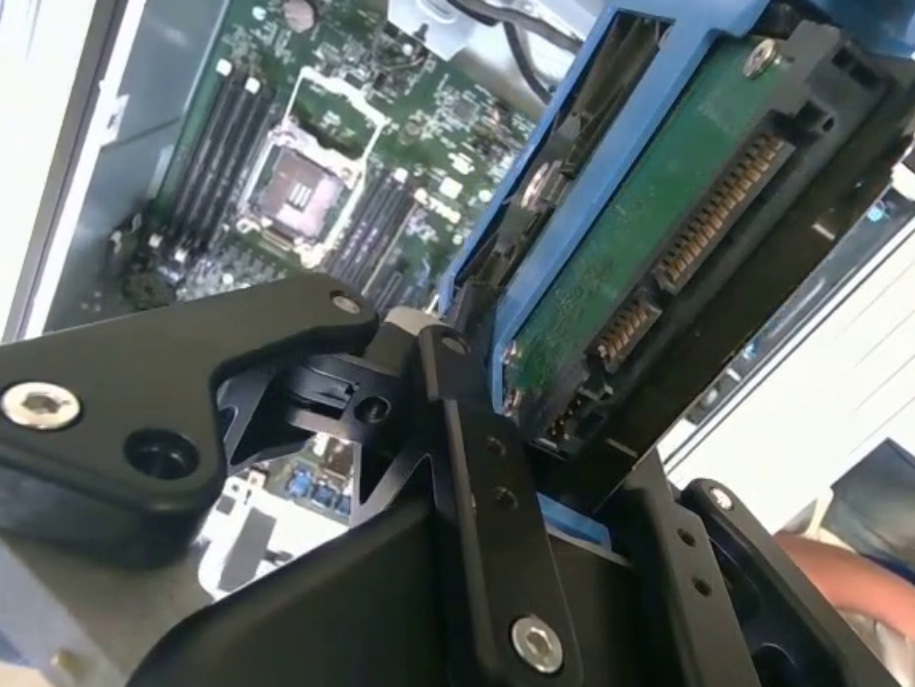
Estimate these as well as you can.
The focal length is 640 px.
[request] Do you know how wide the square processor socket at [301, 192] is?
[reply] 50 millimetres
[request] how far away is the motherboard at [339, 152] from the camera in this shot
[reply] 476 millimetres
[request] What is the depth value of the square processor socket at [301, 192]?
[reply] 492 millimetres
